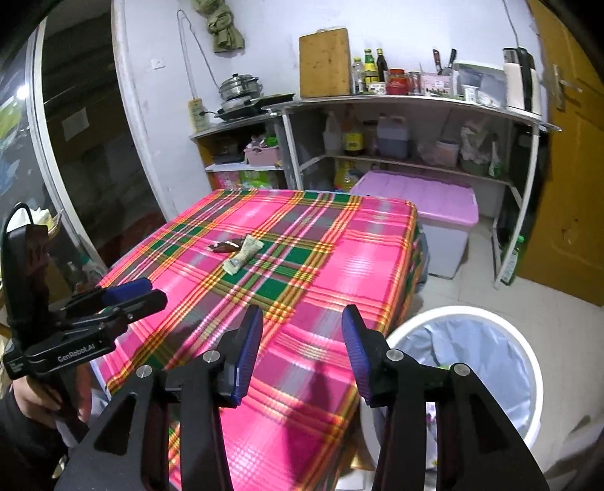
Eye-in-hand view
How far does the pink-lidded storage box @ (426, 204) sit from the spot at pixel (275, 436)?
A. 85 cm B. 51 cm C. 142 cm D. 31 cm

A

How far does the camera sit from the pink-lidded storage box @ (426, 204)?
A. 162 cm B. 77 cm

B

If you measured from the camera, how much farther would the spot at pixel (208, 125) be than the spot at pixel (398, 379)?
A. 38 cm B. 68 cm C. 224 cm D. 124 cm

D

Please tell me the depth of the spot at pixel (464, 201) as seen from the camera.
A. 74 cm B. 117 cm

A

Camera distance of the spot at pixel (275, 436)?
A. 9 cm B. 16 cm C. 58 cm D. 31 cm

B

Which is closest to the camera between the spot at pixel (117, 146) and the spot at pixel (274, 84)?
A. the spot at pixel (274, 84) B. the spot at pixel (117, 146)

A

How far does the camera sit from the spot at pixel (361, 308)?
A. 13 cm B. 26 cm C. 18 cm D. 9 cm

B

I need the actual distance from the spot at pixel (464, 201) to the spot at pixel (274, 84), not the on-screen one.
A. 49 cm B. 221 cm C. 81 cm D. 134 cm

D

